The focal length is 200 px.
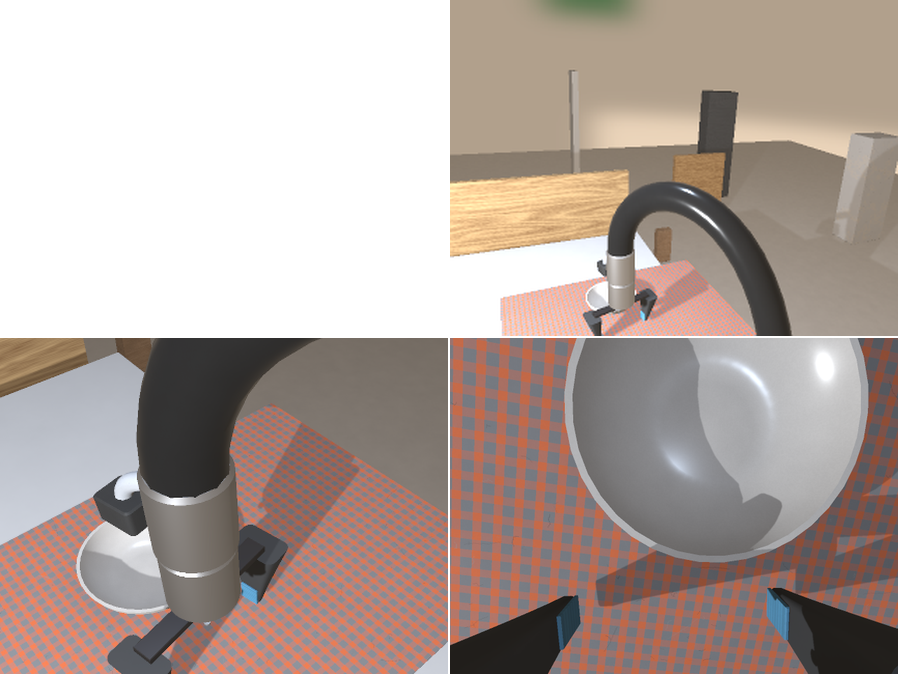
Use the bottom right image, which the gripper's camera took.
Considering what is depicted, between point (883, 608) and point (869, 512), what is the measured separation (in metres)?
0.065

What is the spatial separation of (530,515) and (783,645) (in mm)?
171

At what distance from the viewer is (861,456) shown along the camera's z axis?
4.39 inches

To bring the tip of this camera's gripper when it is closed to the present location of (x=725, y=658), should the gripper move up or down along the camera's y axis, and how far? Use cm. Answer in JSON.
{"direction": "down", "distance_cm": 4.2}

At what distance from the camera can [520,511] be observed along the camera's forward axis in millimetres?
107

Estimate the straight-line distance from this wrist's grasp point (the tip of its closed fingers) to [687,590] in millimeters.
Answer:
13

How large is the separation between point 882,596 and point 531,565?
21.4 cm

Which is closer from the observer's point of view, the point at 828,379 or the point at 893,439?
the point at 828,379

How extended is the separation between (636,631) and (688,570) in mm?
50

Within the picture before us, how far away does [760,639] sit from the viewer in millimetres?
124

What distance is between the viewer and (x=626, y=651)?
121 millimetres

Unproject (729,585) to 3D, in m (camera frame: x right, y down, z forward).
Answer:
(0.034, 0.048, 0.118)

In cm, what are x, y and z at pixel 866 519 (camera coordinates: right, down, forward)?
(11.4, 0.8, 11.7)

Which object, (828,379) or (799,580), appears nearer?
(828,379)

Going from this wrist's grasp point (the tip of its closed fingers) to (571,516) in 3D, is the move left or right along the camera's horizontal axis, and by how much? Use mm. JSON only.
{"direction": "left", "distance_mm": 57}

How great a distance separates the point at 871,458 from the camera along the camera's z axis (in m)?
0.112

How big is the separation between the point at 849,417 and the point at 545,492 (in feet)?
0.488

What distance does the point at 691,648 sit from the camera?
12.3cm

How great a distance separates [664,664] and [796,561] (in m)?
0.104

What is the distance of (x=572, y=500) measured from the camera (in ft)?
0.353

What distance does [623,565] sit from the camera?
11.4cm

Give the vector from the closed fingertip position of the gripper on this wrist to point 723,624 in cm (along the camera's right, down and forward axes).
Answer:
(3.1, 1.8, 1.3)

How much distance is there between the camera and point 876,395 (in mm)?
107

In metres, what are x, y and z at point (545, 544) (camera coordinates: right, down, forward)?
(-0.072, 0.021, 0.110)
